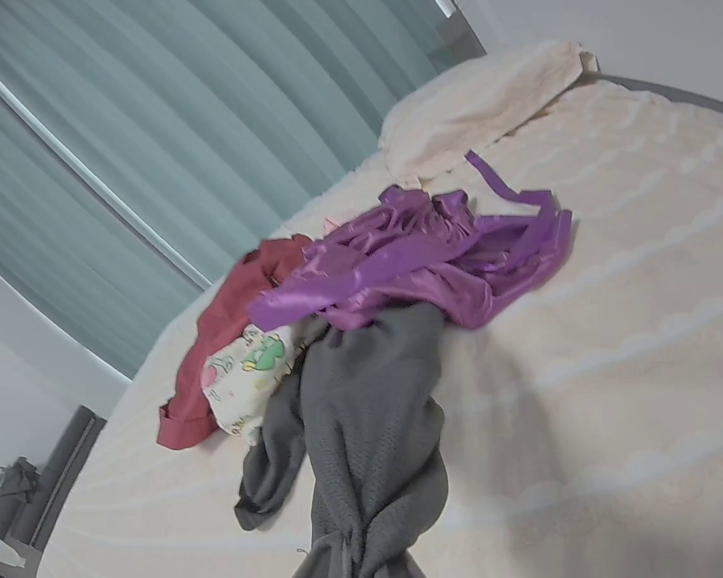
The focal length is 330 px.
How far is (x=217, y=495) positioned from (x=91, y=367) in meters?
2.979

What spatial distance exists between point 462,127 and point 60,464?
3101 millimetres

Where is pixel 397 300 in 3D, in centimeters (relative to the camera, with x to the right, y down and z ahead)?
(3.2, 0.9, 29.2)

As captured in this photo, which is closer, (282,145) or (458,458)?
(458,458)

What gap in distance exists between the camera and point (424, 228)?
1.187 ft

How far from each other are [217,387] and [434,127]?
21.45 inches

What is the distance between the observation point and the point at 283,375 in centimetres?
30.8

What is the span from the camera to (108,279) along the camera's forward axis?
193.5 cm

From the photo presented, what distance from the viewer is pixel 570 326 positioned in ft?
0.706

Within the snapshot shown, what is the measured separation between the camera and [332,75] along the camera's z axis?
131.3cm

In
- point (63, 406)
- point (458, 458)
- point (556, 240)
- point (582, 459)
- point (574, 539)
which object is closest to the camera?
point (574, 539)

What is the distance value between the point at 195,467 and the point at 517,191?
575 millimetres

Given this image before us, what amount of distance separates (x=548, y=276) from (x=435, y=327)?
0.365 ft

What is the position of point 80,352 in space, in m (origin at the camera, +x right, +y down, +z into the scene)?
(-2.458, 0.425, 2.278)

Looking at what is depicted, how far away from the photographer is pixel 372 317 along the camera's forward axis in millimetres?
287

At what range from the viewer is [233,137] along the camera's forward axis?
4.787 ft

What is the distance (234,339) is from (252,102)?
1.356 metres

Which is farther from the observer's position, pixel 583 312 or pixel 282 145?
pixel 282 145

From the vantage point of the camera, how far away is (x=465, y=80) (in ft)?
1.925

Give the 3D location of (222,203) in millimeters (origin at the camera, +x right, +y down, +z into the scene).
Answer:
(-710, -462, 1644)

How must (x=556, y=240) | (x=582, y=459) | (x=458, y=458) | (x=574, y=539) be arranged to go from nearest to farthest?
(x=574, y=539) < (x=582, y=459) < (x=458, y=458) < (x=556, y=240)

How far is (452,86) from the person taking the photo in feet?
1.980

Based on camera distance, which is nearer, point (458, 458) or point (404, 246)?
point (458, 458)
